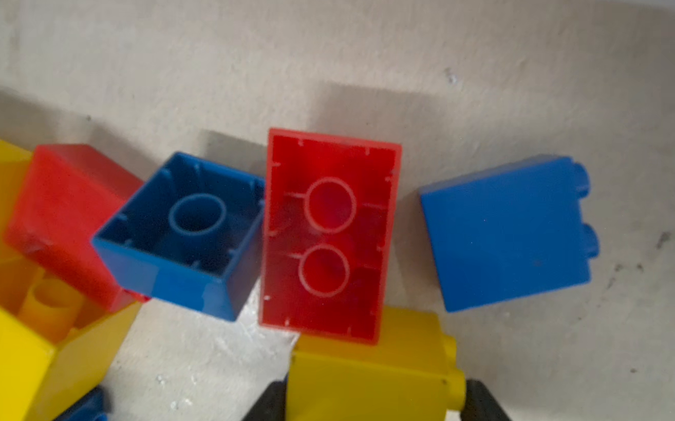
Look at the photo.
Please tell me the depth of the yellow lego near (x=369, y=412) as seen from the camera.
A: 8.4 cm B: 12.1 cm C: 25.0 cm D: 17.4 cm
A

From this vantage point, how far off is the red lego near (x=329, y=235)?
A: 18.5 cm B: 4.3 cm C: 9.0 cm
C

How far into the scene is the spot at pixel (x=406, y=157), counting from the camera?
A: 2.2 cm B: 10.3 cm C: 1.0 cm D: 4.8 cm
B

